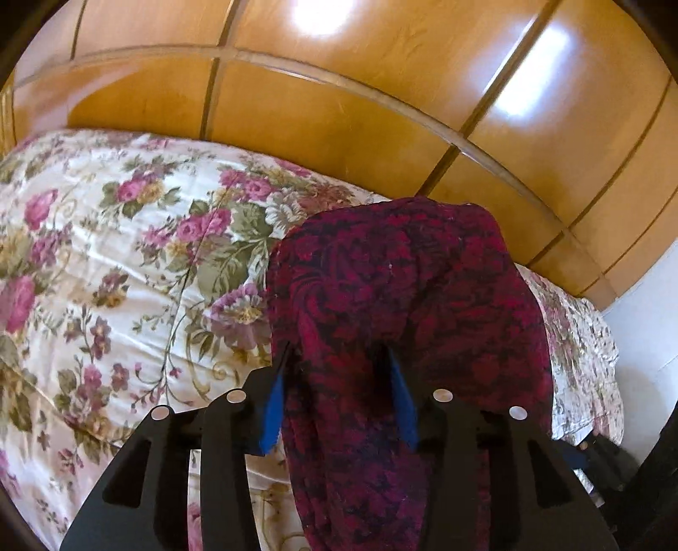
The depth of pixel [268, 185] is 29 cm.
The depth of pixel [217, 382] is 16 cm.
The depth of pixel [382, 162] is 39 cm.
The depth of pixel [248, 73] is 28 cm.
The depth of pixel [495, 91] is 26 cm.
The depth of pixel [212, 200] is 25 cm.
